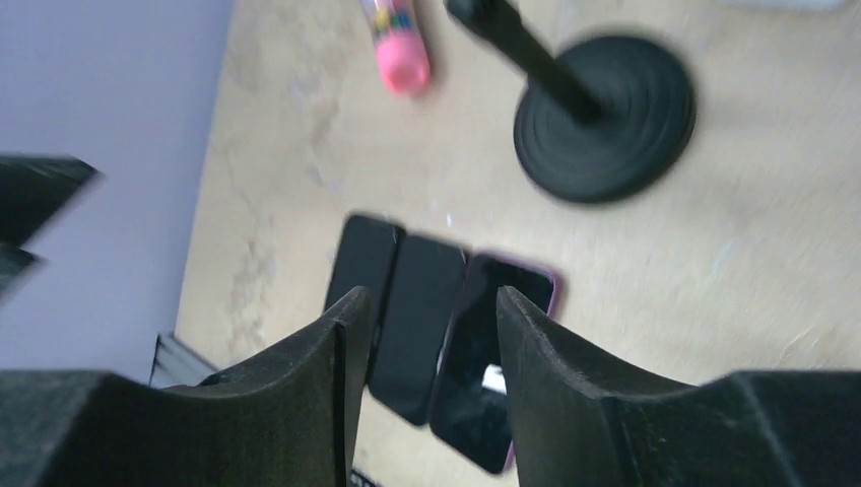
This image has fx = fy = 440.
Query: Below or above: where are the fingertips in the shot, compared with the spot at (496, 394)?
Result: above
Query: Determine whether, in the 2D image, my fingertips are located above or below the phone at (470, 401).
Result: above
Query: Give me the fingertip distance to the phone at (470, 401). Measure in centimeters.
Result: 19.1
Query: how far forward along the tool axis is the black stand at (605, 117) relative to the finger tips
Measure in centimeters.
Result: 14.8
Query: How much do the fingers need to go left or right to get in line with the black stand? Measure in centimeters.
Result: right by 10.3
